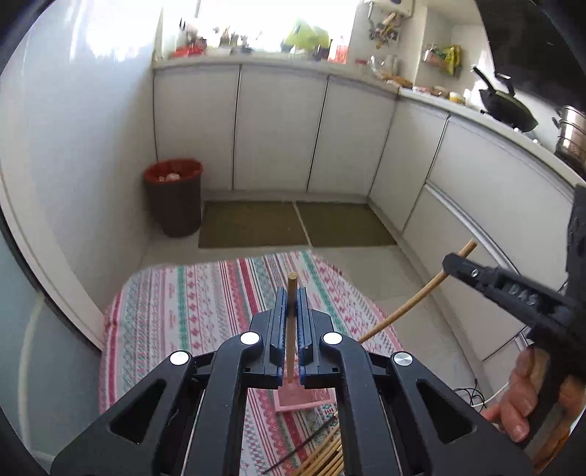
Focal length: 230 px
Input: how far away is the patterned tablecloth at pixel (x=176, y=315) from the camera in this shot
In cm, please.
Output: ~39.3 centimeters
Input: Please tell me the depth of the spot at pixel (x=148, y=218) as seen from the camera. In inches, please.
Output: ~34.4 inches
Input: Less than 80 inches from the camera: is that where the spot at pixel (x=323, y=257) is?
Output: yes
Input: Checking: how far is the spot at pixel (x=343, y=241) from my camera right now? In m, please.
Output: ~1.088 meters
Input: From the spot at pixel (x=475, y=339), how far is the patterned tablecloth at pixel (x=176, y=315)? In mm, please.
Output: ~944 millimeters
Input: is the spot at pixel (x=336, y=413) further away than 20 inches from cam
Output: no
